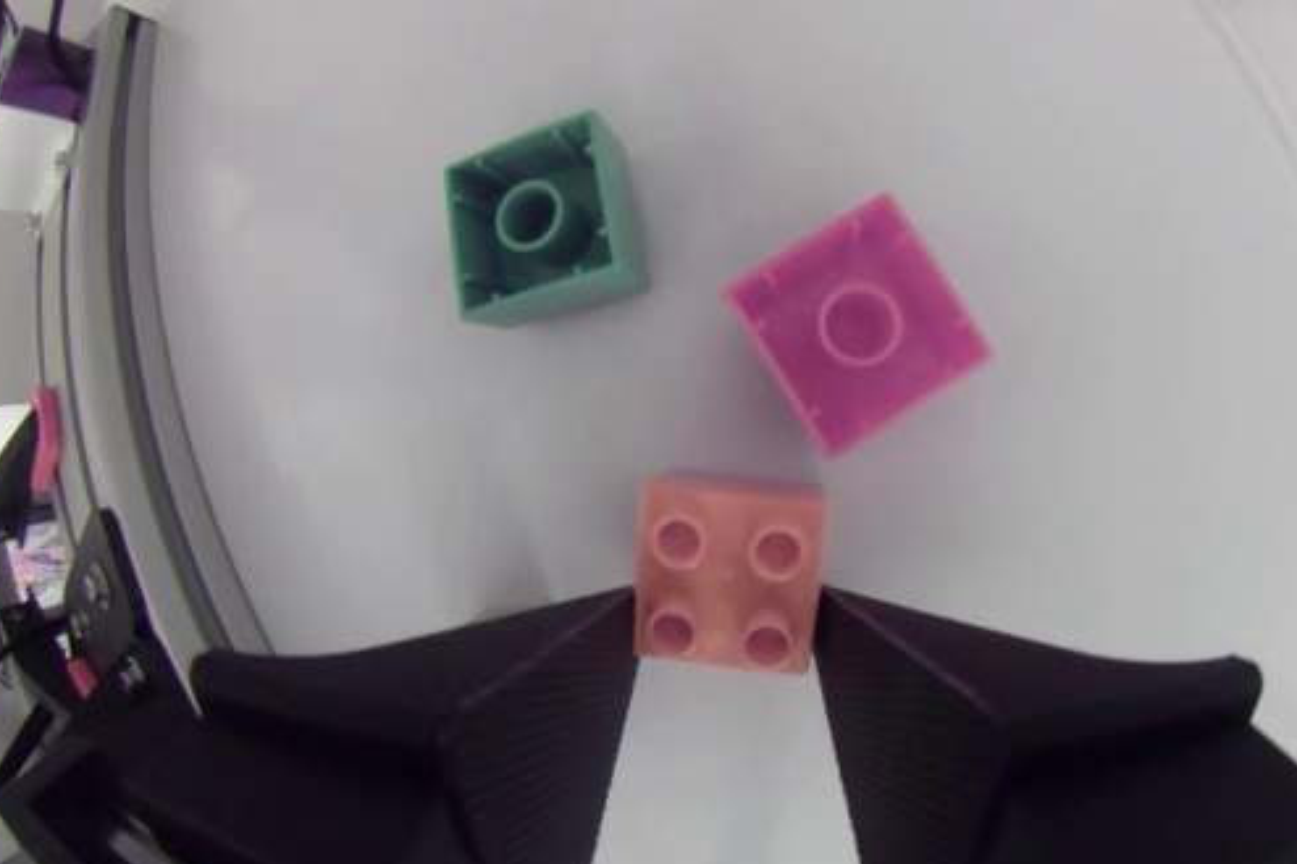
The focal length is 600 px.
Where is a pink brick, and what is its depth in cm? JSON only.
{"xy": [849, 305], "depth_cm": 9.3}
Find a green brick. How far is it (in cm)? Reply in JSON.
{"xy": [510, 221], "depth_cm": 9.7}
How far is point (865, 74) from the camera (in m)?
0.106
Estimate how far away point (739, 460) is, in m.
0.115
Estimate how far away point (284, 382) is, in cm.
12.9
